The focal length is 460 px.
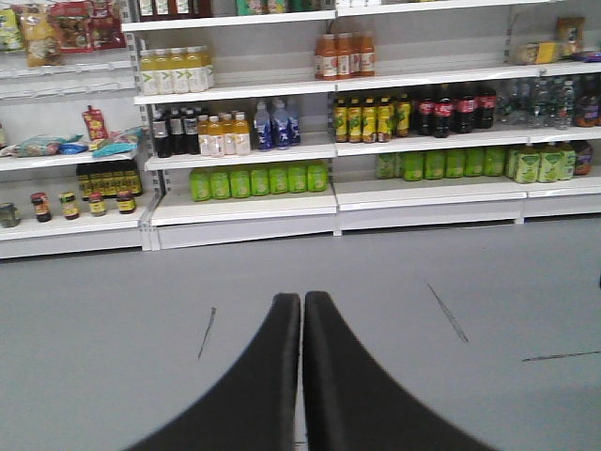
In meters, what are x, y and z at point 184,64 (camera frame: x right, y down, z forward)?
(-0.490, -0.631, 2.006)

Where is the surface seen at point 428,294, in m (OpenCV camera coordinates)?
(0.485, 0.312, 1.741)

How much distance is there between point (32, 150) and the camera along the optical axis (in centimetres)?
214.6

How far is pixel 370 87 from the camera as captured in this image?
206.1cm

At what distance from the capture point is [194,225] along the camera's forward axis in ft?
7.132

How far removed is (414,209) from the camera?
7.205 ft

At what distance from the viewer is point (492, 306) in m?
1.652

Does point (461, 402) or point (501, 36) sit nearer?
point (461, 402)

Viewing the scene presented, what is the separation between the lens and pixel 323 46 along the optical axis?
2.115 metres

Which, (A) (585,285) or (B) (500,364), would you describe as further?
(A) (585,285)

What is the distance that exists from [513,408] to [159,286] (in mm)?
1345

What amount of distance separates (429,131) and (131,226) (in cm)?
146.3

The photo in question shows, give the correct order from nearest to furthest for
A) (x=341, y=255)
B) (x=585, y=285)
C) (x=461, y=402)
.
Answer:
(x=461, y=402) < (x=585, y=285) < (x=341, y=255)

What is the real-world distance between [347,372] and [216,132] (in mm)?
2088

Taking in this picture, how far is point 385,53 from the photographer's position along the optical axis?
7.513 ft

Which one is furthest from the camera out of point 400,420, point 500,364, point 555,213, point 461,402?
point 555,213

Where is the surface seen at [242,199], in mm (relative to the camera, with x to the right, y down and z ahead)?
(-280, -57, 2317)

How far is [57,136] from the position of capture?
235.1cm

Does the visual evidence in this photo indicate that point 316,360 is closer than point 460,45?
Yes

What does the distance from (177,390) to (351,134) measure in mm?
1350

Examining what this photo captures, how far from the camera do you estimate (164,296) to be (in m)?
1.851

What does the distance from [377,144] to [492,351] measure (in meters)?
1.063

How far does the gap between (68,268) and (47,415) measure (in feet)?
2.998
